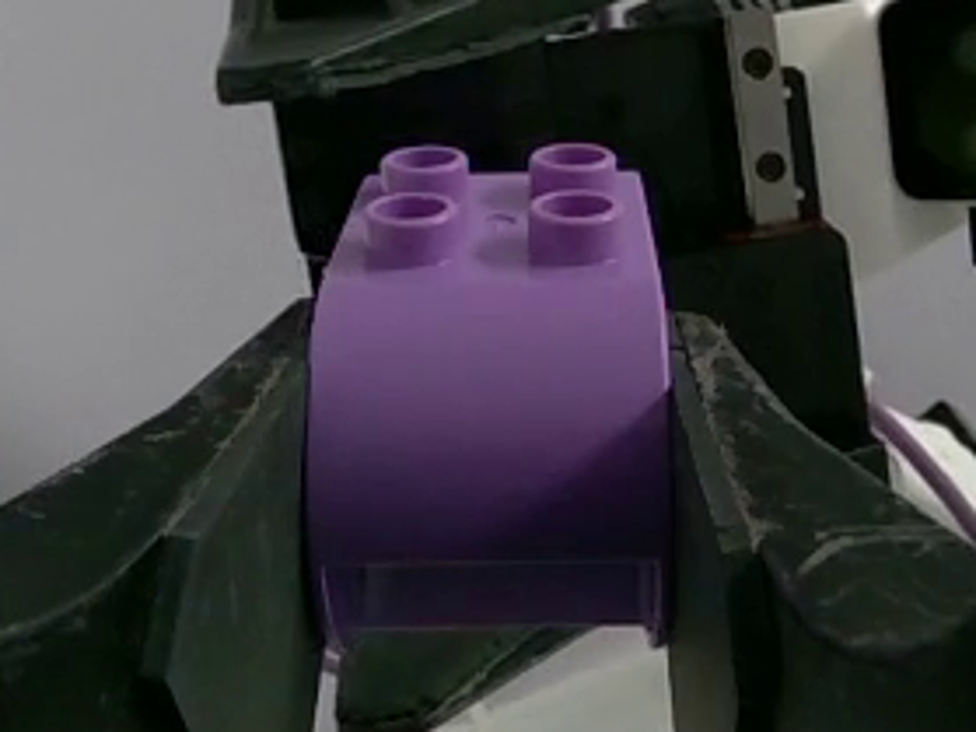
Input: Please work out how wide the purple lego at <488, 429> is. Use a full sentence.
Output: From the image, the width of the purple lego at <488, 429> is estimated at 3.1 cm.
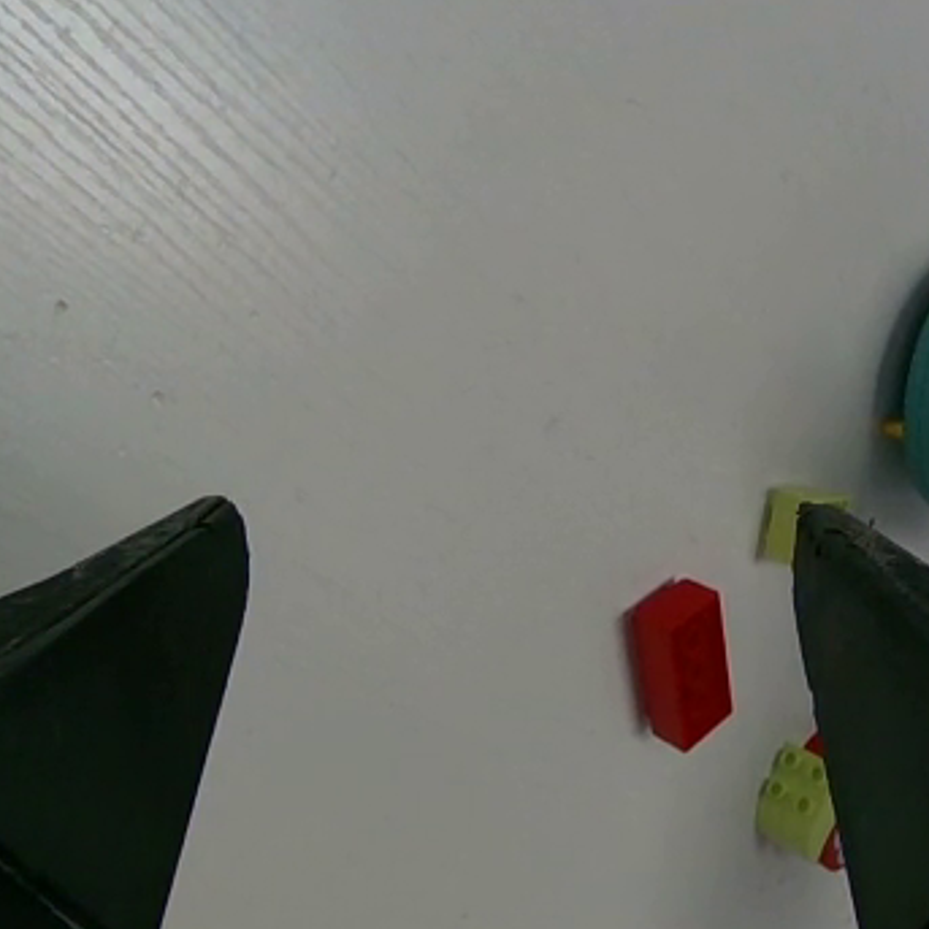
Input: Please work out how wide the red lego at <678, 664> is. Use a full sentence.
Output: From the image, the width of the red lego at <678, 664> is estimated at 3.9 cm.
